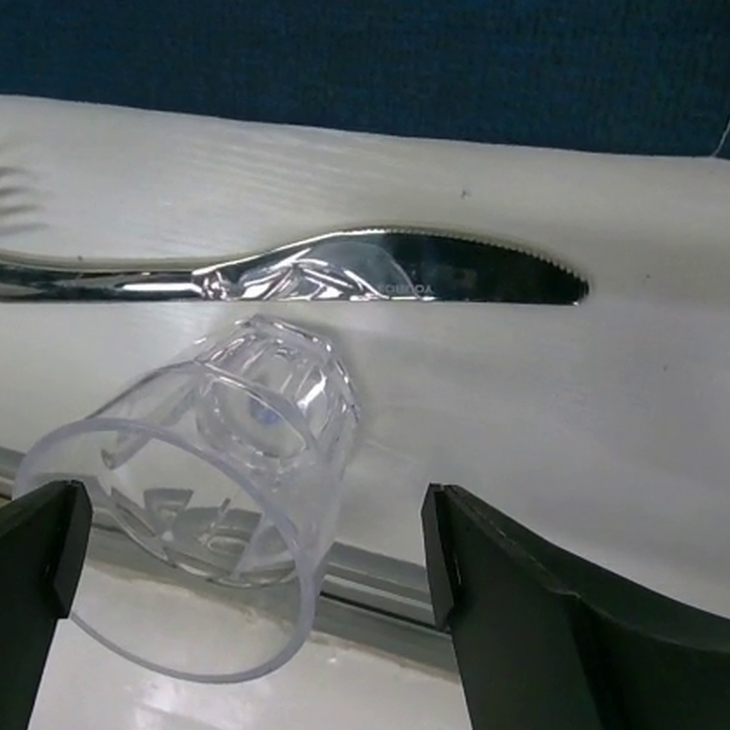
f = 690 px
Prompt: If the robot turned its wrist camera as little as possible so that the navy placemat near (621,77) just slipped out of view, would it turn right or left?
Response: Left.

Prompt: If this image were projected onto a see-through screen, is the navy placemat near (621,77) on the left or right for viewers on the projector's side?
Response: Right.

